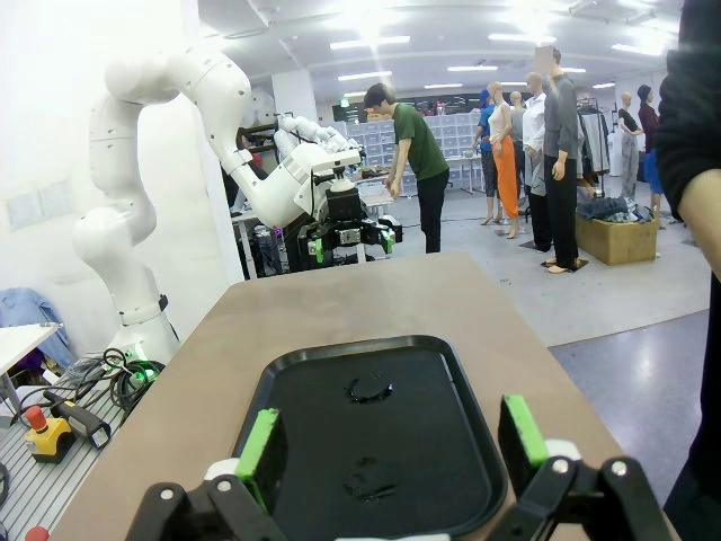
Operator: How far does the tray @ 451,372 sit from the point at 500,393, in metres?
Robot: ~0.074 metres
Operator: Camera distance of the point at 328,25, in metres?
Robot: ~4.028 metres
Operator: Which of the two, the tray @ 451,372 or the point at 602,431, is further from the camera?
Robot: The tray @ 451,372
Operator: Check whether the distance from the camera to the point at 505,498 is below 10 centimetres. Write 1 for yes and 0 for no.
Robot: 0
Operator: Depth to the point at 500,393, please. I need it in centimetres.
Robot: ~42.1 centimetres
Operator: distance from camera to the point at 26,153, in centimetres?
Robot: ~169.6 centimetres
